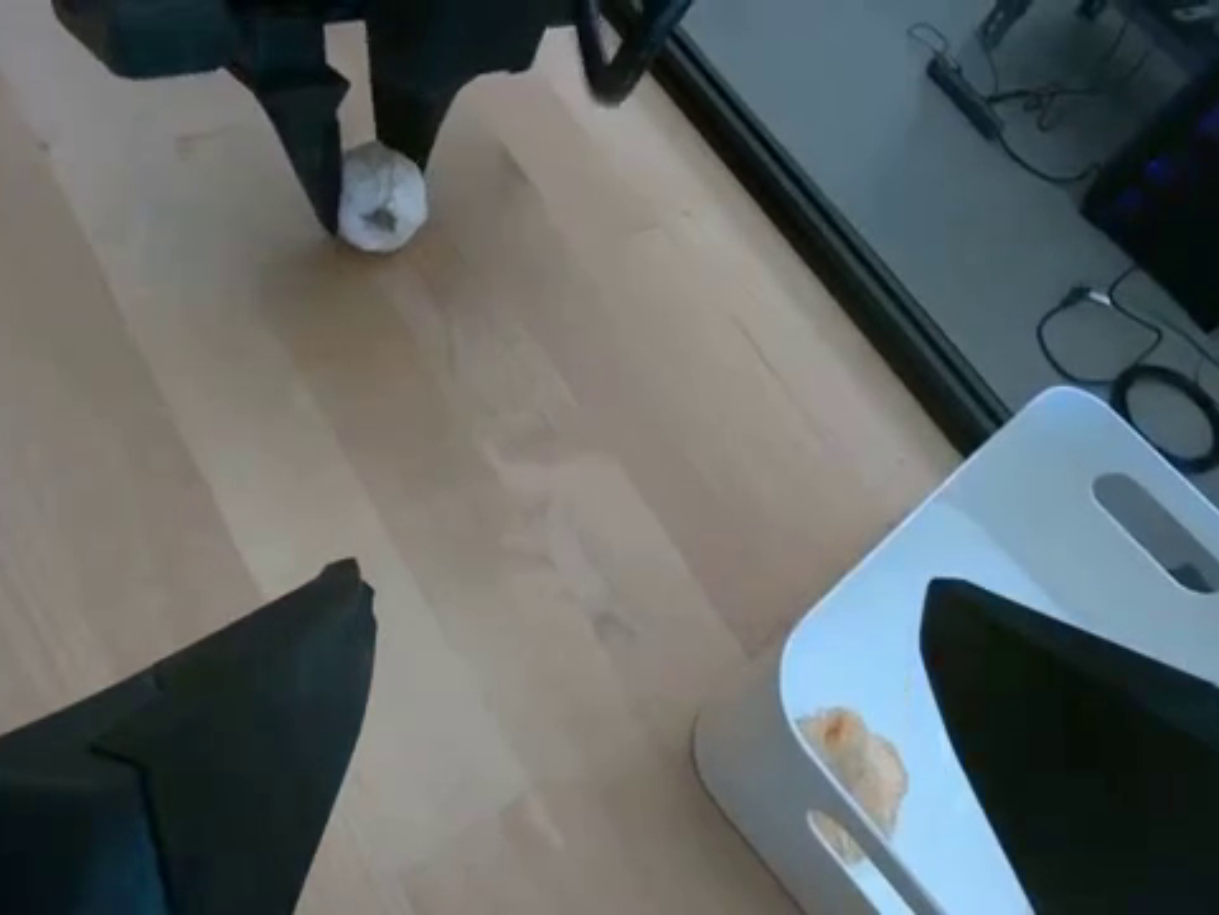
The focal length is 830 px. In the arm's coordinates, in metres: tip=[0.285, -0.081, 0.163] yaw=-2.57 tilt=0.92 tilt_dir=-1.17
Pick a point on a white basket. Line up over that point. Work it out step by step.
White basket: at (1017, 532)
Where the gripper would land: (495, 806)
Gap right in the image ≈ 0.213 m
Gap up in the image ≈ 0.115 m
Image right, in the arm's axes = (cos(yaw), sin(yaw)) = (cos(-2.57), sin(-2.57)) = (-0.841, -0.541)
Image up, in the arm's axes = (-sin(yaw), cos(yaw)) = (0.541, -0.841)
Move = gap right × image right + gap up × image up = 0.213 × (-0.841, -0.541) + 0.115 × (0.541, -0.841) = (-0.117, -0.212) m
Goal = tip + move = (0.285, -0.081) + (-0.117, -0.212) = (0.168, -0.293) m
Length of the move = √((-0.117)² + (-0.212)²) = 0.242 m
Lined up before the move (within 0.02 m)? 0.242 ≥ 0.02, so no
